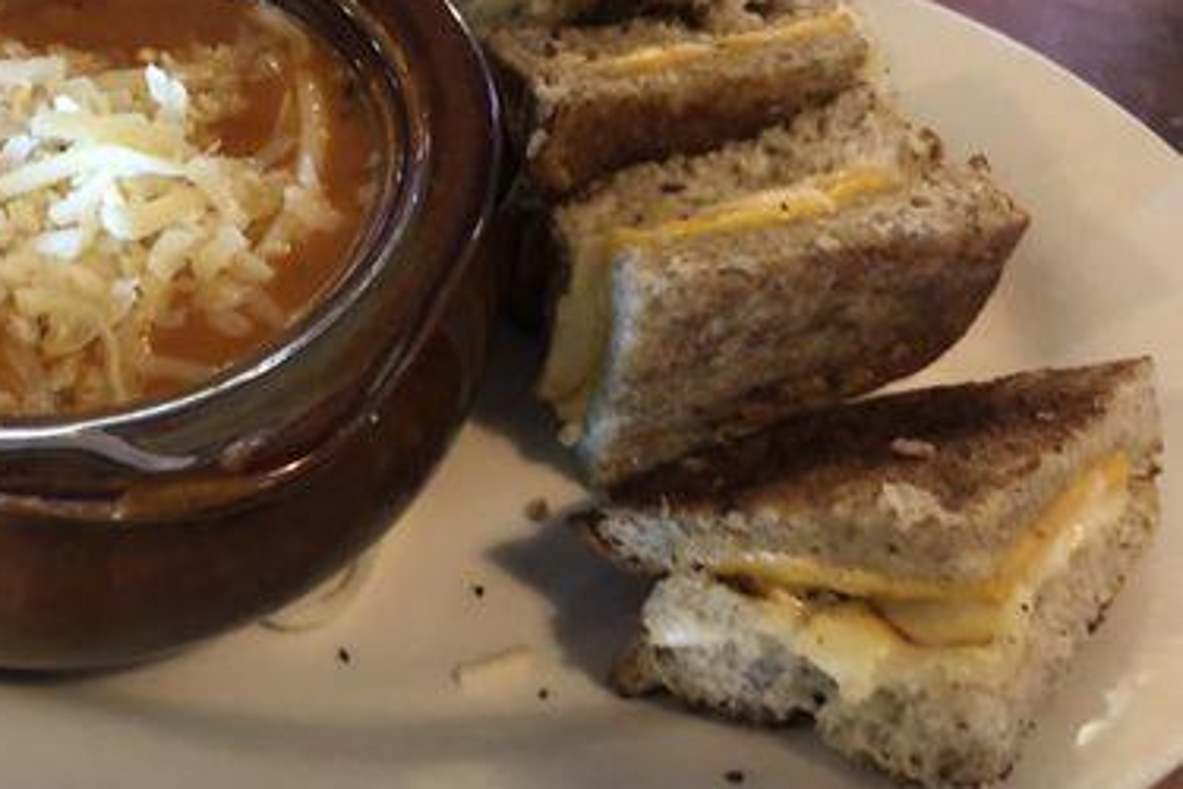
Where along the depth axis is the shredded white cheese seen at <67, 219>, counting from the camera?
1) 36 cm 2) 22 cm

1

Where along the depth axis is the sandwich half seen at <897, 563>, counting from the camera?
1) 34 cm 2) 65 cm

1

Where along the depth axis is the brown ceramic soup crock, counting from the camera?
1) 32 cm 2) 18 cm 3) 55 cm

1

